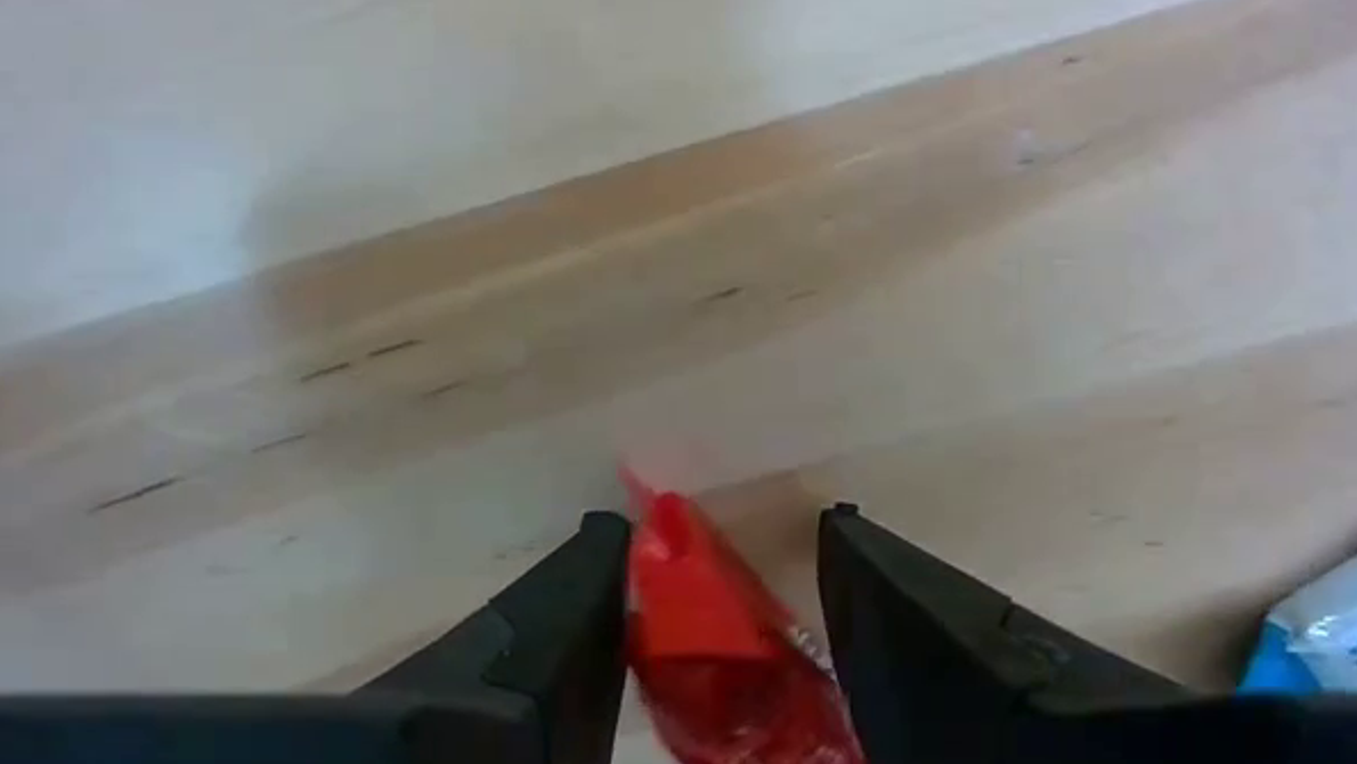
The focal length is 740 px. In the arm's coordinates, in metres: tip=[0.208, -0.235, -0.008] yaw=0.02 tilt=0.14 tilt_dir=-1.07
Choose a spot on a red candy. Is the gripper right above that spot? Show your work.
Red candy: pixel (719, 655)
Going straight down, the gripper lands at: (727, 539)
Offset right in the picture ≈ -0.004 m
Offset up in the picture ≈ -0.006 m
Picture right, in the arm's axes = (cos(yaw), sin(yaw)) = (cos(0.02), sin(0.02)) = (1.000, 0.020)
Picture up, in the arm's axes = (-sin(yaw), cos(yaw)) = (-0.020, 1.000)
Move = offset right × picture right + offset up × picture up = -0.004 × (1.000, 0.020) + (-0.006) × (-0.020, 1.000) = (-0.004, -0.006) m
New position = tip + move = (0.208, -0.235) + (-0.004, -0.006) = (0.204, -0.241) m
Length of the move = √((-0.004)² + (-0.006)²) = 0.007 m
Lined up (within 0.02 m)? 0.007 < 0.02, so yes
